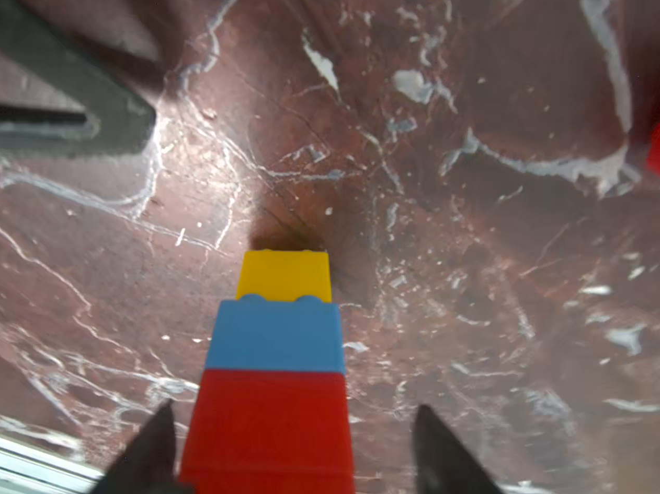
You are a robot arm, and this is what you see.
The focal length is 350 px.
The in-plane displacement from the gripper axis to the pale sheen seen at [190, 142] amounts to 3.5 cm left and 5.7 cm up.
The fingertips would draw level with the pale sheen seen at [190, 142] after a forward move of 5.3 cm.
